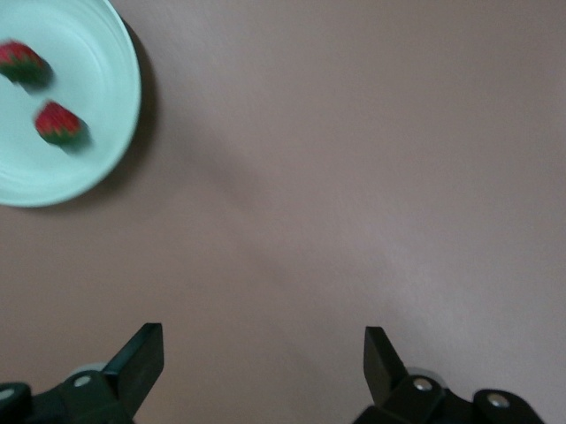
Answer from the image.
Would the red strawberry near (57, 125) be on the right or left hand side of a person looking over the camera's shoulder?
[A] right
[B] left
Answer: B
Right or left: which direction should I push the red strawberry near (57, 125) to widen its gap from the photo's centre line?
[A] right
[B] left
Answer: B
